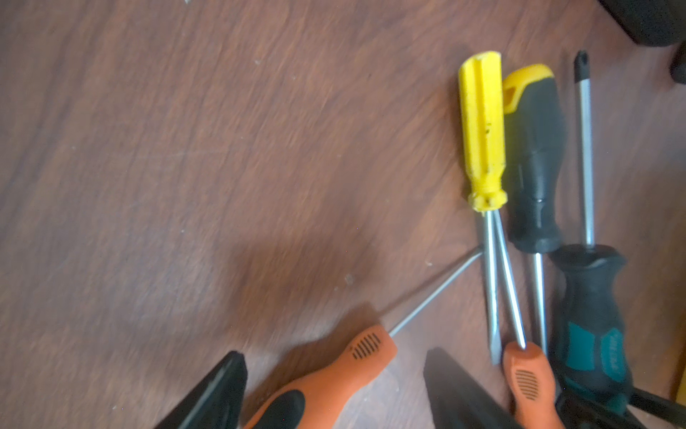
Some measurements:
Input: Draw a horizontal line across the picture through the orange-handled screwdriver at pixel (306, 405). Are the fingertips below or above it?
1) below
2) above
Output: 2
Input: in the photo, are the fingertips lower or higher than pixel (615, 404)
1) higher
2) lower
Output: 1
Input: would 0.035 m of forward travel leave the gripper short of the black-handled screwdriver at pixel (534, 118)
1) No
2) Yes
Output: 2
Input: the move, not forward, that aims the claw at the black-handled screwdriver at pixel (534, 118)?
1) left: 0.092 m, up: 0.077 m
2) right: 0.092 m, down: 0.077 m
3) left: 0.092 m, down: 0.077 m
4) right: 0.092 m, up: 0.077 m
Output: 4
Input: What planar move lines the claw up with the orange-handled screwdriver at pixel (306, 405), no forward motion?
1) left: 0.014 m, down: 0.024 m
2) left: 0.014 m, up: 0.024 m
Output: 1
